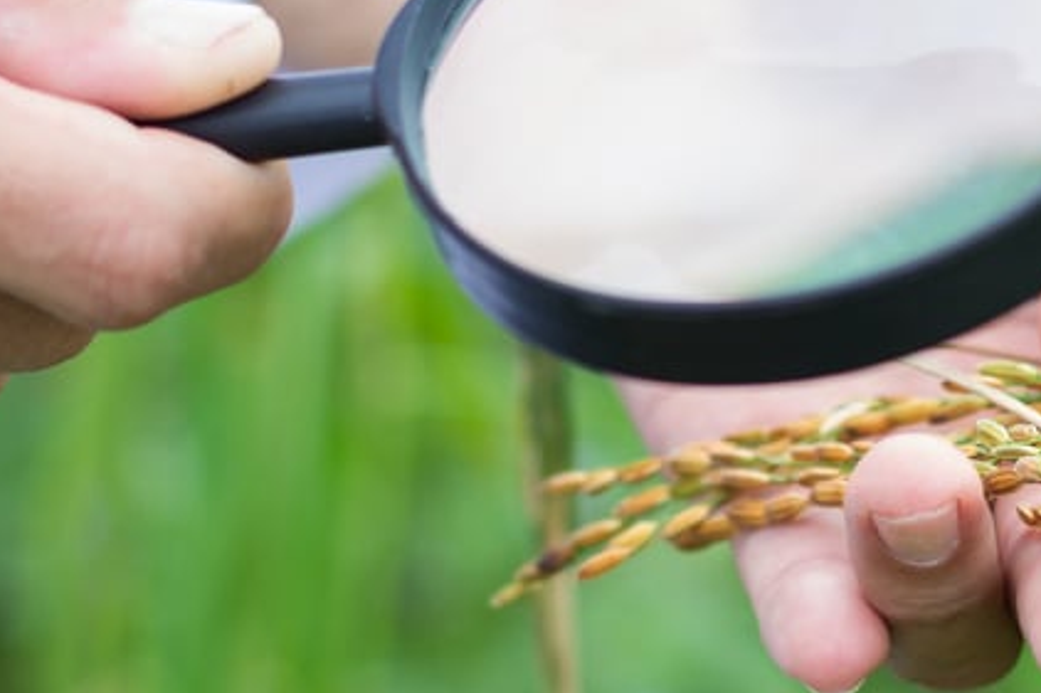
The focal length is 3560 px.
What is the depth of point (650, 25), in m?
0.36
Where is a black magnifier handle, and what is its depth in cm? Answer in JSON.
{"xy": [289, 117], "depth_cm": 34.1}
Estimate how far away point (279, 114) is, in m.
0.34
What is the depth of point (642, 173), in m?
0.35
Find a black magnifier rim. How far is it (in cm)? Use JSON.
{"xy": [881, 292], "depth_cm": 30.4}
